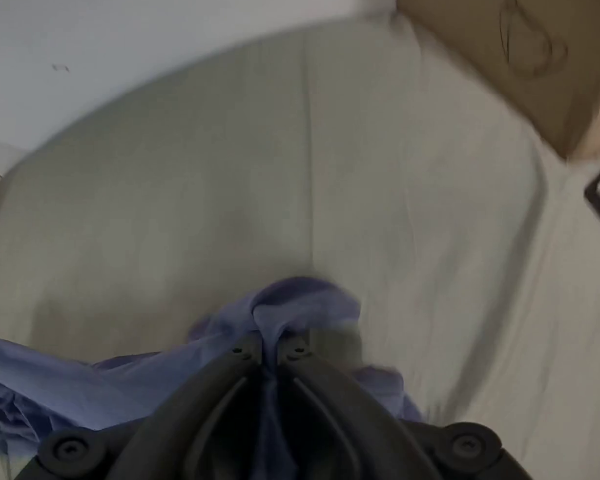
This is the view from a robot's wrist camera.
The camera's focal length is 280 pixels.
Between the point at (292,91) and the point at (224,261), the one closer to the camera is the point at (224,261).
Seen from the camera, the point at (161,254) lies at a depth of 13.9 inches.
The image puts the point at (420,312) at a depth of 10.6 inches.
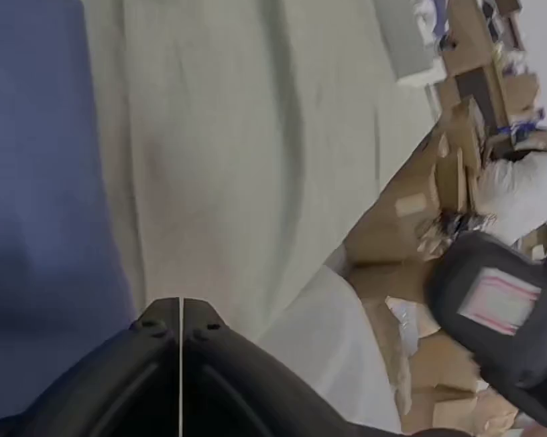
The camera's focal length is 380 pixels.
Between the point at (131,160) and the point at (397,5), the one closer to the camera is the point at (131,160).
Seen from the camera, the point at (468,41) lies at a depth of 54.6 inches.
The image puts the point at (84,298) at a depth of 4.8 inches.
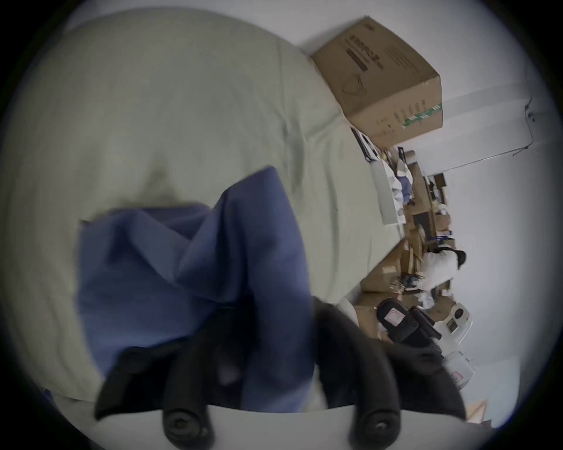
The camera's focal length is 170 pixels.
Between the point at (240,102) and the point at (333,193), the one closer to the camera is the point at (240,102).
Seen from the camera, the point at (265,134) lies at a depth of 10.1 inches.
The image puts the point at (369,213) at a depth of 19.3 inches.
